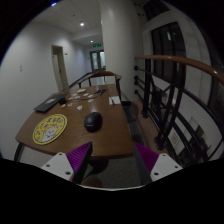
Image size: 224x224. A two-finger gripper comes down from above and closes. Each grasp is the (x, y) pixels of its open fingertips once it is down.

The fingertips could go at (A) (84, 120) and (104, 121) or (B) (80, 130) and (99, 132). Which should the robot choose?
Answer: A

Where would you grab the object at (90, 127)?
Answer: [[82, 124], [101, 127]]

